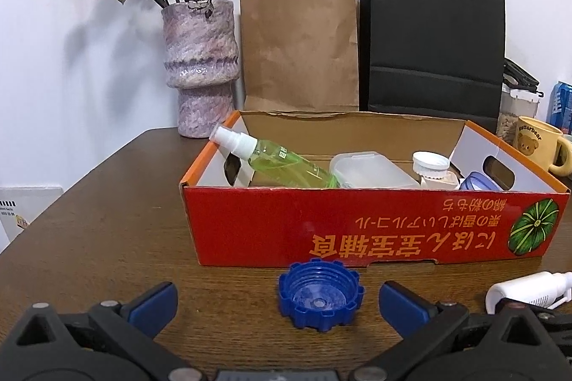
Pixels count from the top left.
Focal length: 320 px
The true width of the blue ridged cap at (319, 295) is 5.2cm.
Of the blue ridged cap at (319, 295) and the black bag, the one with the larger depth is the black bag.
